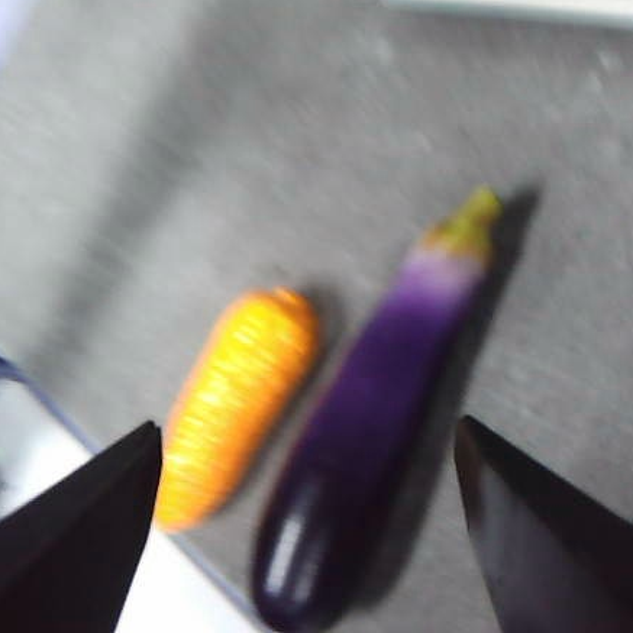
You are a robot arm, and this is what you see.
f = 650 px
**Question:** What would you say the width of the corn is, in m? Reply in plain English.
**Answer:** I'd estimate 0.048 m.

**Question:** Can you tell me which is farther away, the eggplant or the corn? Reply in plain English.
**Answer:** The farther one is the corn.

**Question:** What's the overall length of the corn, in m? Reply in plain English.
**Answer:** close to 0.137 m

